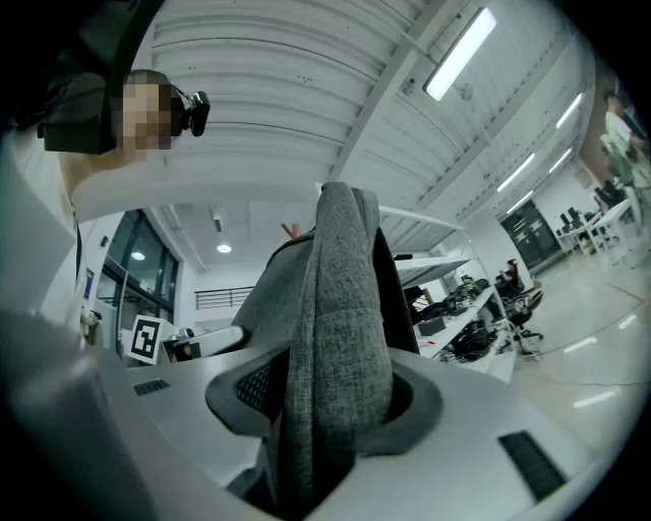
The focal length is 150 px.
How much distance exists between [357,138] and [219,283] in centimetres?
394.8

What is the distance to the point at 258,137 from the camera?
1052mm

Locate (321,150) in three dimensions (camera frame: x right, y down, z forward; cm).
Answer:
(-4.7, -106.8, 130.9)

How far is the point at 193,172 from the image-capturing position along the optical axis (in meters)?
1.069

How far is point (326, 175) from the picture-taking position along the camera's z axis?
5.184ft

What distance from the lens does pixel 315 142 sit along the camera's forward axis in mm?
1231

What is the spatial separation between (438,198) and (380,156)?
1.358 meters

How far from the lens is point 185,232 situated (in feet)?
7.492

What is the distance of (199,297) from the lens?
3055 millimetres

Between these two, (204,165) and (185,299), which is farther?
(185,299)

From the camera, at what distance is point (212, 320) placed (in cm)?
292.4

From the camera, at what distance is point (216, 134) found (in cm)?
89.1

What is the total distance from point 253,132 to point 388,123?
1201 millimetres

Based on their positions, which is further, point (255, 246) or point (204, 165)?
point (255, 246)

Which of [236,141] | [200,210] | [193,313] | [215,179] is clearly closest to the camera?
[236,141]

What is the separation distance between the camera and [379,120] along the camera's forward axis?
106.3 centimetres

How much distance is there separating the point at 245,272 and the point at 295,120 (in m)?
3.389

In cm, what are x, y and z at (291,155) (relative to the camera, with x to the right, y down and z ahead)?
(-33.7, -100.0, 128.4)

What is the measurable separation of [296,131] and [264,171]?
1.628 feet

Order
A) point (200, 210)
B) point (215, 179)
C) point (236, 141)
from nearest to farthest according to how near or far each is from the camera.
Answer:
1. point (236, 141)
2. point (215, 179)
3. point (200, 210)

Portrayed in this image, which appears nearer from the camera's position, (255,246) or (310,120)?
(310,120)

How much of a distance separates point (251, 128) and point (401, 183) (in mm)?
1794

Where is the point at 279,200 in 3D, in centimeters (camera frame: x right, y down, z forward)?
(-55.0, -68.2, 167.2)
